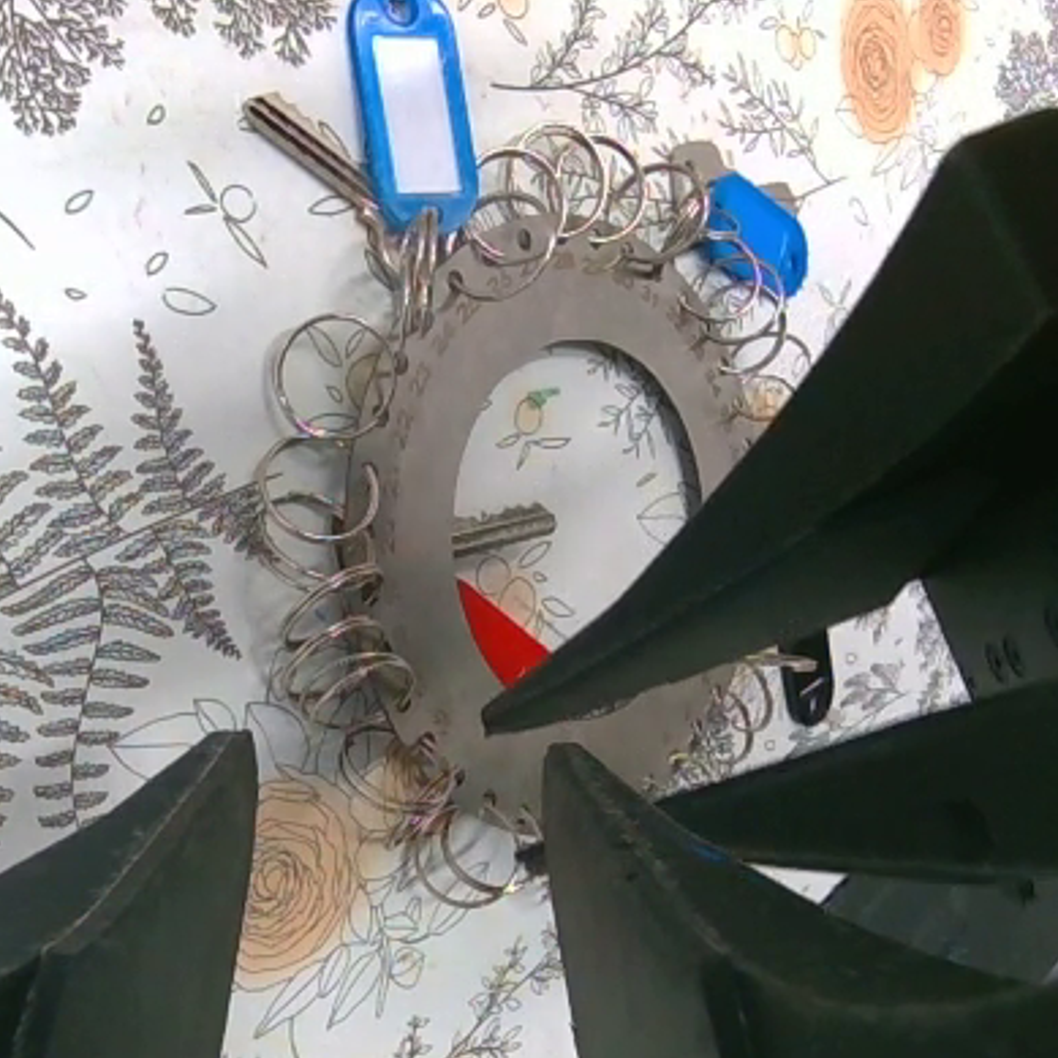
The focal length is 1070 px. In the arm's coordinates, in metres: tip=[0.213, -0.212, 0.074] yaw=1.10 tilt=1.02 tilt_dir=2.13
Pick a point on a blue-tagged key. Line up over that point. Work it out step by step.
Blue-tagged key: at (417, 140)
Spot straight below the gripper: (196, 717)
Offset right in the picture ≈ 0.046 m
Offset up in the picture ≈ 0.113 m
Picture right, in the arm's axes = (cos(yaw), sin(yaw)) = (cos(1.10), sin(1.10)) = (0.454, 0.891)
Picture up, in the arm's axes = (-sin(yaw), cos(yaw)) = (-0.891, 0.454)
Move = offset right × picture right + offset up × picture up = 0.046 × (0.454, 0.891) + 0.113 × (-0.891, 0.454) = (-0.080, 0.092) m
Goal = tip + move = (0.213, -0.212) + (-0.080, 0.092) = (0.133, -0.120) m
Distance to move = √((-0.080)² + 0.092²) = 0.122 m
Lined up before the move (within 0.02 m)? 0.122 ≥ 0.02, so no
